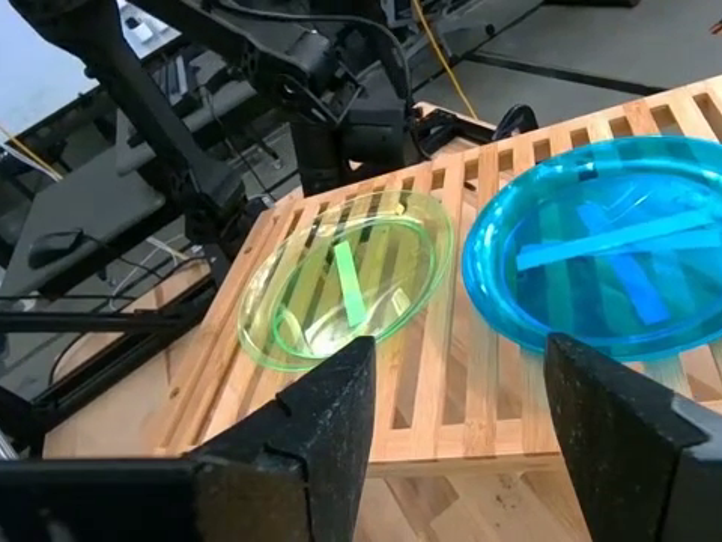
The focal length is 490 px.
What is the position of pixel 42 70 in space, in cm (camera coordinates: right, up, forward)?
(-173.5, 110.3, 289.0)

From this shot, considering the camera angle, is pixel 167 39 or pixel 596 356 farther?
pixel 167 39

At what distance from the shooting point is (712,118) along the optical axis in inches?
11.29

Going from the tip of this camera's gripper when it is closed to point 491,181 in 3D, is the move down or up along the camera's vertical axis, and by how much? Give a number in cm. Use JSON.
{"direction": "up", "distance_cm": 8.3}

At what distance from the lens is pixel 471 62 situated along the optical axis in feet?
10.94

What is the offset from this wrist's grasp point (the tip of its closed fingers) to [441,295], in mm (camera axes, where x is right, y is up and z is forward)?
(25, 4, 181)

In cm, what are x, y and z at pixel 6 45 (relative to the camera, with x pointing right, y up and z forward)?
(-184.0, 117.7, 277.8)

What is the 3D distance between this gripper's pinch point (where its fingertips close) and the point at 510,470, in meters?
0.12

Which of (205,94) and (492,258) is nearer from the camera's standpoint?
(492,258)

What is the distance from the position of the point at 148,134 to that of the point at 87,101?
10.062 ft

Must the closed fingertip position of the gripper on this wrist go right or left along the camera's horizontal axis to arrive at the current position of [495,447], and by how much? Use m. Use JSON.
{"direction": "right", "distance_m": 0.036}

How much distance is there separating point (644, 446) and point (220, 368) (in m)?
0.31

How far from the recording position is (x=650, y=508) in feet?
0.20

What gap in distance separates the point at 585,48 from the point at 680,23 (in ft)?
1.61

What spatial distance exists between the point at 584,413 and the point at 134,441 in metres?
0.64

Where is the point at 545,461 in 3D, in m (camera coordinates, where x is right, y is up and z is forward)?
(0.076, -0.079, 0.195)

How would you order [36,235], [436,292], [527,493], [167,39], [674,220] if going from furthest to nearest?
[167,39] > [36,235] > [527,493] > [436,292] > [674,220]

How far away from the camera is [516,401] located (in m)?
0.22

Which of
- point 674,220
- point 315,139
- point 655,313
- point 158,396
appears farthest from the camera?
point 158,396

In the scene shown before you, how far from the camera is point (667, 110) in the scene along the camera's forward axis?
0.31 meters

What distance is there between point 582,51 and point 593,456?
3.18m

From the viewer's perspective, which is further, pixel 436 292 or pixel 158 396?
pixel 158 396

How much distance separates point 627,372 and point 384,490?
37.0cm

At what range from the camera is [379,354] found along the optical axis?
0.28 meters

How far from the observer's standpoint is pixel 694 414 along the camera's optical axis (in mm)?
64

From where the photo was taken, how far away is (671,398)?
0.227 feet

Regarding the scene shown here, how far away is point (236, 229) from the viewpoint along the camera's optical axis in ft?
2.24
